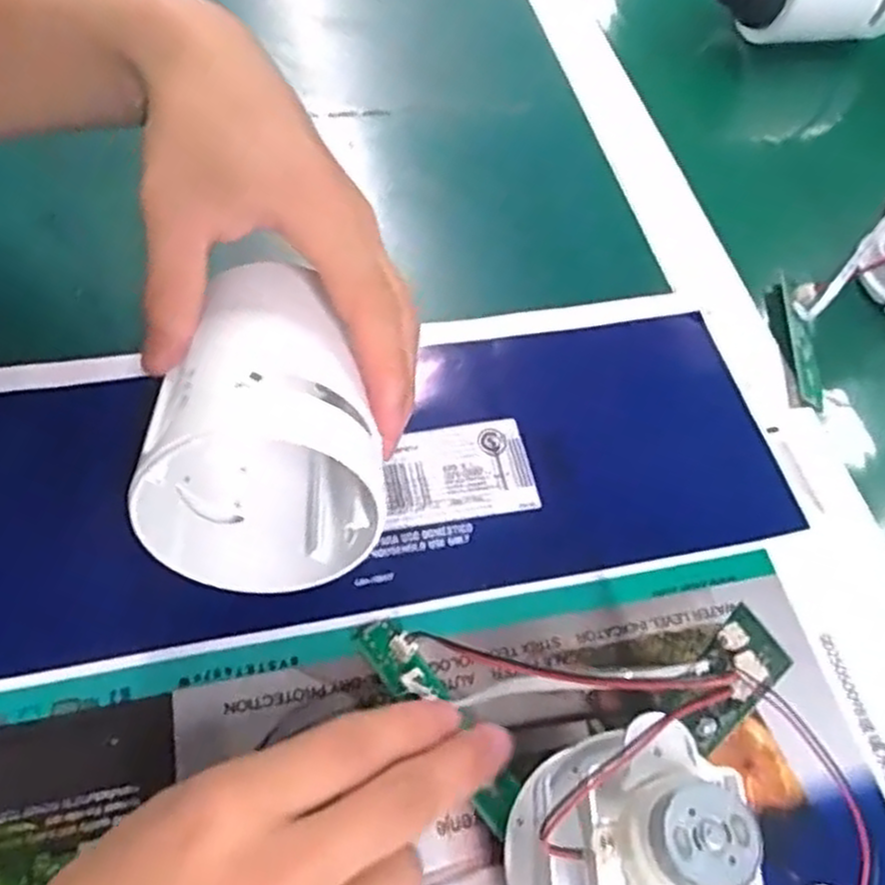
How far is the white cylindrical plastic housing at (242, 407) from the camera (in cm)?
26.2
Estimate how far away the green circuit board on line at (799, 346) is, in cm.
37.0
